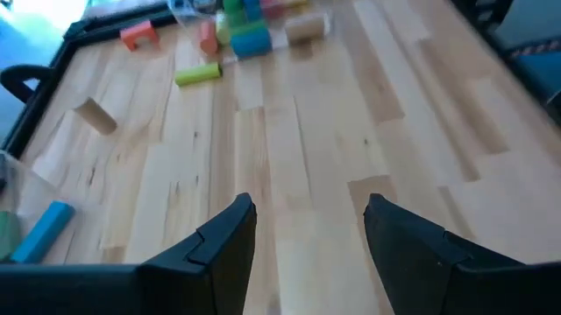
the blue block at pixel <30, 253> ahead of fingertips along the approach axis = 17.4 centimetres
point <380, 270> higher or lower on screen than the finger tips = lower
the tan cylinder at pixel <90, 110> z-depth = 41.2 centimetres
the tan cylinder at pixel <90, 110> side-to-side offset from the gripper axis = left by 29.4 centimetres
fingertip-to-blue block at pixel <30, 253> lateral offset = left by 30.7 centimetres
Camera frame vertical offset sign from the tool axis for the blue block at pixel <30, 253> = down
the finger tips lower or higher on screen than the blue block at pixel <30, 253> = higher
